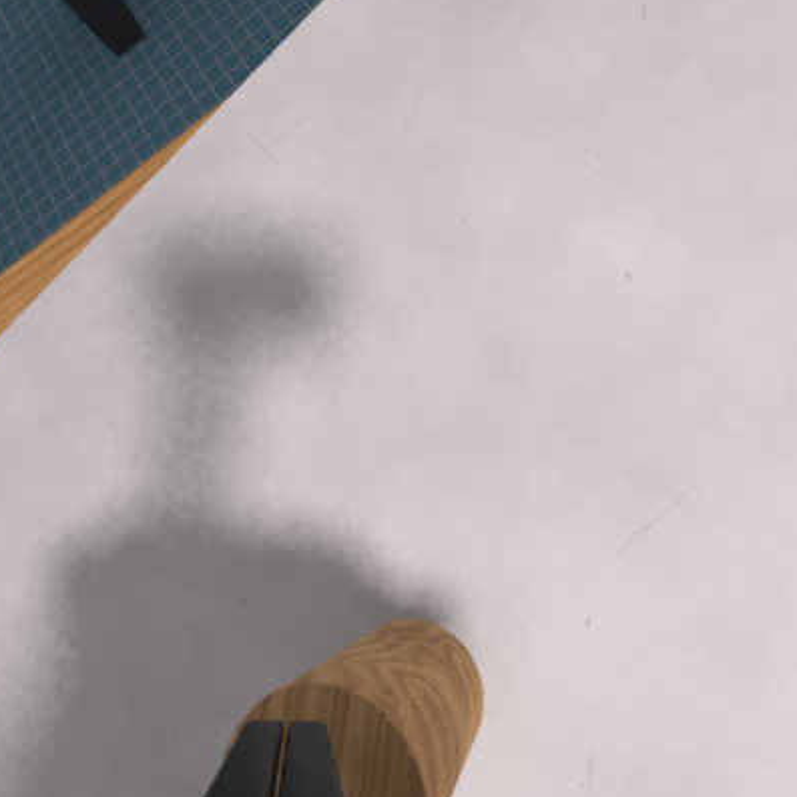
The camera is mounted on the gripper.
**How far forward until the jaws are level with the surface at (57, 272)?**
160 millimetres

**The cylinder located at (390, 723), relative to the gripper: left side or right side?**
Right

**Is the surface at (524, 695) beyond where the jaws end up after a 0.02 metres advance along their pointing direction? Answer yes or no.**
Yes

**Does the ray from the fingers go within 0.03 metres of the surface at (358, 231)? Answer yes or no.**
No

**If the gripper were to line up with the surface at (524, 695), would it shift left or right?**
Right

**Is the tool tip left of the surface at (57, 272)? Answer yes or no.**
No

